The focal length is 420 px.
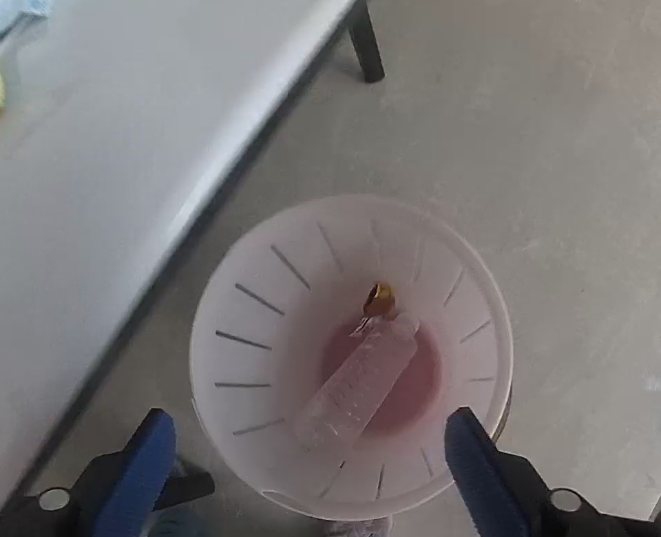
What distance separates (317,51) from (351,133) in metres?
0.878

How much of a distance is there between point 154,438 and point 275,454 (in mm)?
278

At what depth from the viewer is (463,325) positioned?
0.374 metres

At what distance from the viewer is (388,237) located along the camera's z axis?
37.3cm

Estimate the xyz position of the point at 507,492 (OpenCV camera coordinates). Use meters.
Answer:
(0.037, 0.045, 0.073)

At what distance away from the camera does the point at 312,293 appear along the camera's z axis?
459mm

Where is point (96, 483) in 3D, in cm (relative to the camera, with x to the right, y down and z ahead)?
(-4.9, 4.4, 7.0)

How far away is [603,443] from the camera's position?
2.237ft

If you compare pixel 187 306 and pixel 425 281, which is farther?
pixel 187 306

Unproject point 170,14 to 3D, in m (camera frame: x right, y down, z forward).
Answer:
(-0.060, -0.100, 0.134)

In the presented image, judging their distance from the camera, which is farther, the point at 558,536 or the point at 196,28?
the point at 196,28

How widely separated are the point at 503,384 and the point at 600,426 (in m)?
0.642

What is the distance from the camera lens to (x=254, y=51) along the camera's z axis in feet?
0.384

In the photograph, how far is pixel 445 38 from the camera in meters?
1.000

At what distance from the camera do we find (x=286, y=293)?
427 millimetres

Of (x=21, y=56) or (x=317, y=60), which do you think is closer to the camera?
(x=317, y=60)

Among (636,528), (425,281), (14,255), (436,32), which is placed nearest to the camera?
(636,528)

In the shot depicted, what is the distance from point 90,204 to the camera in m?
0.114

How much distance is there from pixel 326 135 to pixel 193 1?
0.865m

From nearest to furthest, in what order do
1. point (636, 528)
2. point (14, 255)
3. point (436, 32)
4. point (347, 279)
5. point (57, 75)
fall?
point (636, 528) → point (14, 255) → point (57, 75) → point (347, 279) → point (436, 32)

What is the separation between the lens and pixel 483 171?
0.880 meters

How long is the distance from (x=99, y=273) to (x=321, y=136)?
924mm

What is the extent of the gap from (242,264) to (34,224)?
9.34 inches
